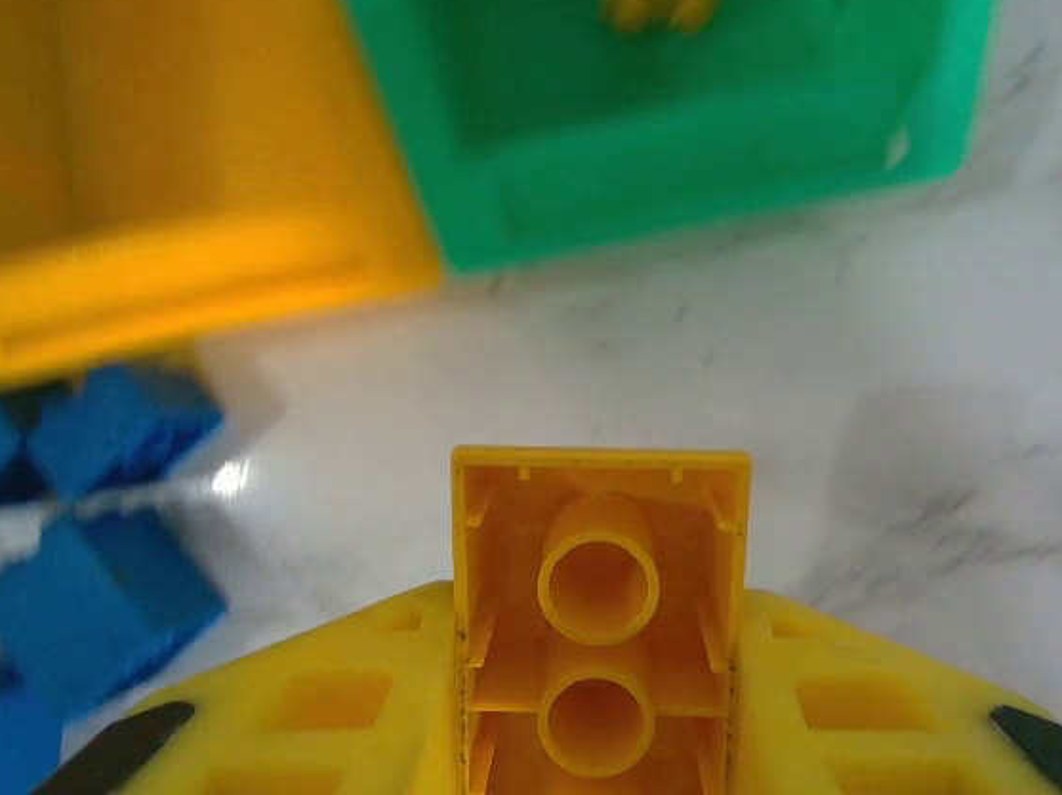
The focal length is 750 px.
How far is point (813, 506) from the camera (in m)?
0.197
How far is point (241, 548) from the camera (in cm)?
20.9
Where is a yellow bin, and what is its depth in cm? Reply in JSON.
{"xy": [195, 170], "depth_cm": 21.5}
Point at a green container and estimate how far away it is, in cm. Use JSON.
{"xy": [483, 81], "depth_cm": 21.1}
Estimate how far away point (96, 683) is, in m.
0.177
